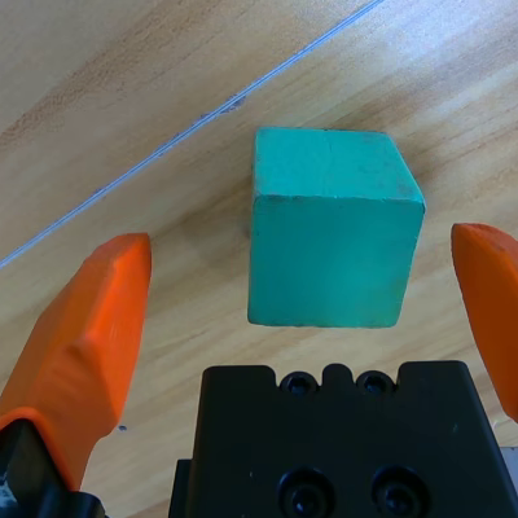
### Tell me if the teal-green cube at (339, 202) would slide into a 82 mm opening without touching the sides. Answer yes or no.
Yes

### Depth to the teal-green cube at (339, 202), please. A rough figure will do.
12 cm

